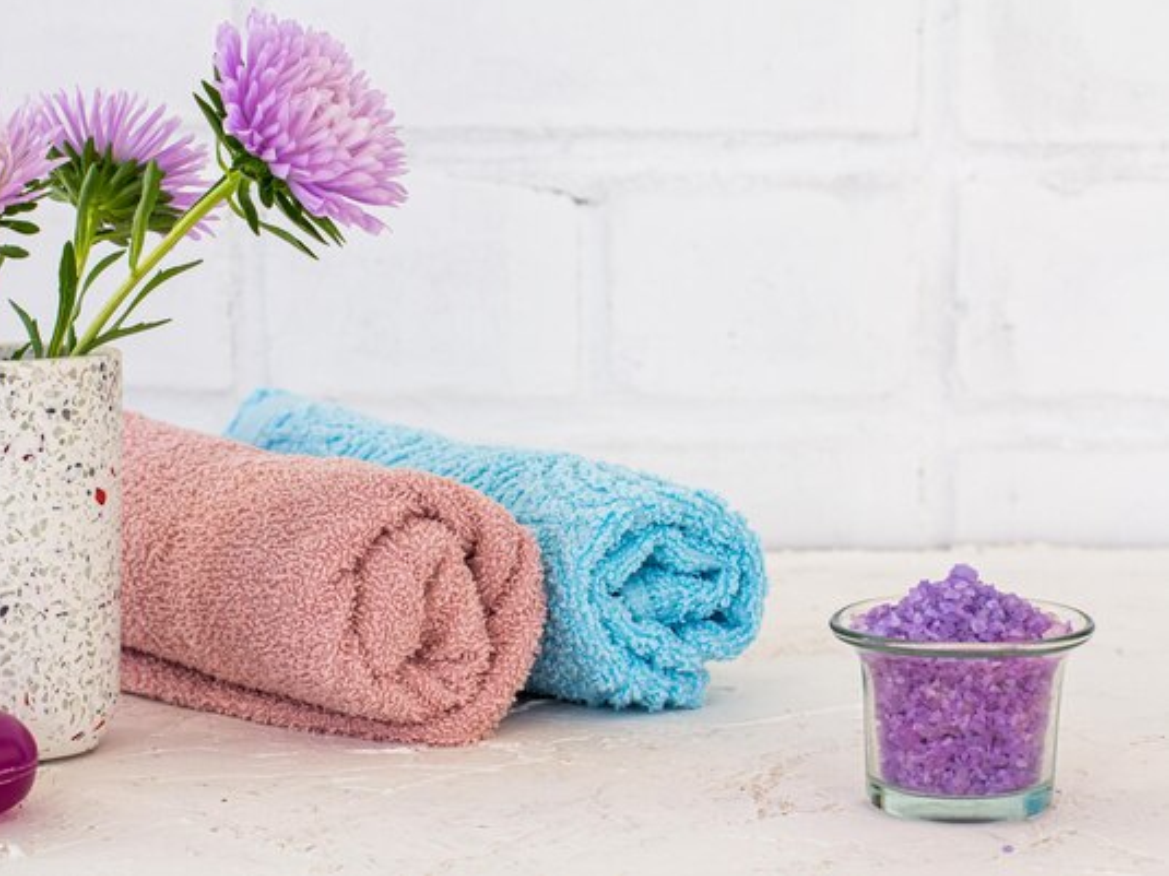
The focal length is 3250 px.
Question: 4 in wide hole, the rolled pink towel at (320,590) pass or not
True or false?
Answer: true

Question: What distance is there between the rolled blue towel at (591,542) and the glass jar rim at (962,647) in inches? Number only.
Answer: 5.8

